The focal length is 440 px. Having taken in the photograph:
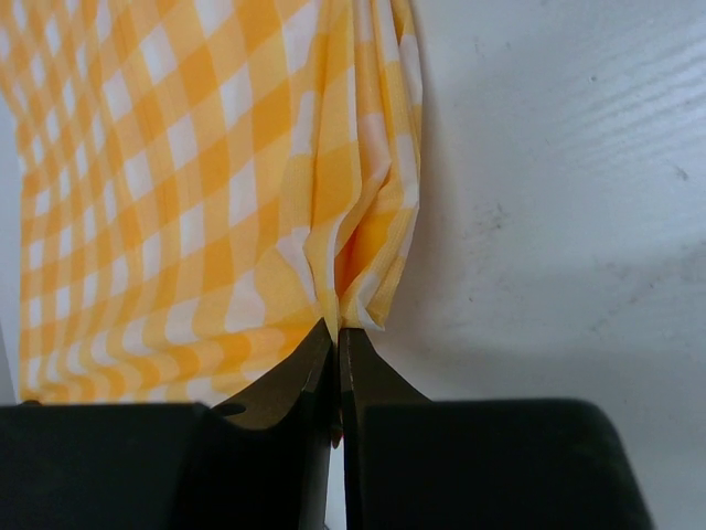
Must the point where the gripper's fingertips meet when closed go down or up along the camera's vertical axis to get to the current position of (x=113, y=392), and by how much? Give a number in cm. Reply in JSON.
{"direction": "down", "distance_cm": 6.6}

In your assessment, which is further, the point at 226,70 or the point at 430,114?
the point at 226,70

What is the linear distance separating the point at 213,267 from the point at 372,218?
0.355 feet

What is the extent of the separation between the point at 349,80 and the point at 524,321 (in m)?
0.101

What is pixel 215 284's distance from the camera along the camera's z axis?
0.218m

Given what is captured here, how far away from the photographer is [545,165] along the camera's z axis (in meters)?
0.136

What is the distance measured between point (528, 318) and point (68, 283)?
1.162ft

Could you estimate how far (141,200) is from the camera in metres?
0.265

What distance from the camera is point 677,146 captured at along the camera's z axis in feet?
0.377

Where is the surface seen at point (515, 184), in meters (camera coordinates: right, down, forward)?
(0.053, -0.027, 0.143)

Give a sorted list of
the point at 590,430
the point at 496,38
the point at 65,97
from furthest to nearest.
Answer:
the point at 65,97, the point at 496,38, the point at 590,430

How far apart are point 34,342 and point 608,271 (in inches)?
17.64

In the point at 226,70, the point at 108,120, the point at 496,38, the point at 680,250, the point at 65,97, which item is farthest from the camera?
the point at 65,97

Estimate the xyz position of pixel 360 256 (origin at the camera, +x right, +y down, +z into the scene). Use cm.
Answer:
(0.2, -0.4, 14.7)

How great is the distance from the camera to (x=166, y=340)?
0.784ft

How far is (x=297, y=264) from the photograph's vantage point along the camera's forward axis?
0.550 feet

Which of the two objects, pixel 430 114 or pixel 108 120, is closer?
pixel 430 114

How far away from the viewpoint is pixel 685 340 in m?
0.119

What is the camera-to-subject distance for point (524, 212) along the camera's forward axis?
0.142 metres

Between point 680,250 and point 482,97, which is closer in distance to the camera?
point 680,250

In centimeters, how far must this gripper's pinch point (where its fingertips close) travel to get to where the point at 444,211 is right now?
5.6

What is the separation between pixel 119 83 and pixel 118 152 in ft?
0.137

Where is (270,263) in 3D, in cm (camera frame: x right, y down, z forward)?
(-3.6, -0.2, 18.8)

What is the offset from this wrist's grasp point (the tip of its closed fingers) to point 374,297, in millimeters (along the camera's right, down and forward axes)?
(11, -10, -7)

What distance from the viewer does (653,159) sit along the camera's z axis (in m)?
0.119

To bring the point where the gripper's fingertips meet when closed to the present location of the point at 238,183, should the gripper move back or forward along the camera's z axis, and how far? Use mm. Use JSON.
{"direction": "forward", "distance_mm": 60}
